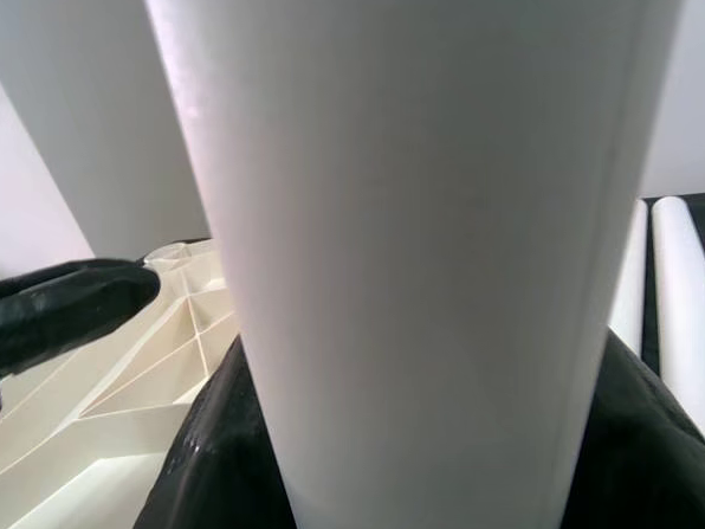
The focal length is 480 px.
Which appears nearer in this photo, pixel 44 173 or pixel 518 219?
pixel 518 219

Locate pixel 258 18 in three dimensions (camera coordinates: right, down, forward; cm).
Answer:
(-0.8, -2.1, 4.0)

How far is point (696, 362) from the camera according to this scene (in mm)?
253

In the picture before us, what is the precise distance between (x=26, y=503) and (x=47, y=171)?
569 millimetres

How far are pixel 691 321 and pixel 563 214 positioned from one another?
1.003 feet

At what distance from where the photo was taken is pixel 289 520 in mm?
63

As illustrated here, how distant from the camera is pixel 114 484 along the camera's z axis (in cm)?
28.1

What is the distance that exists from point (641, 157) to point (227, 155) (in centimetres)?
4.4

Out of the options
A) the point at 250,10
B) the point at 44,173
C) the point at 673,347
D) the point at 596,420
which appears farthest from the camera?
the point at 44,173

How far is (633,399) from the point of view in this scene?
61 mm

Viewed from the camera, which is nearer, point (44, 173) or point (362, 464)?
point (362, 464)

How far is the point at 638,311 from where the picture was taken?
1.022ft

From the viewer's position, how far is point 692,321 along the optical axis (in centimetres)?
28.7

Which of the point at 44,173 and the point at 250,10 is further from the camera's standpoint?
the point at 44,173

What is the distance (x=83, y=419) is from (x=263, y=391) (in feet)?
1.046

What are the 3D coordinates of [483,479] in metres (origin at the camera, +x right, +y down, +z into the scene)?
(0.015, 0.025, 0.056)

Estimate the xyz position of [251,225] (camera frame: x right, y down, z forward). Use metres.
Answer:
(-0.011, -0.004, 0.051)

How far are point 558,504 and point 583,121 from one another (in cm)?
4.8

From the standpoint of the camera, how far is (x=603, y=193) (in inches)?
1.94

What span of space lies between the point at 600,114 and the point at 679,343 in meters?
0.287

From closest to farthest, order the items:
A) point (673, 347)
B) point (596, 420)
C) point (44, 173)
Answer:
point (596, 420)
point (673, 347)
point (44, 173)

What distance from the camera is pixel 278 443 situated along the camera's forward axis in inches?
2.25

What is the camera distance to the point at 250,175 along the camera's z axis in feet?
0.157
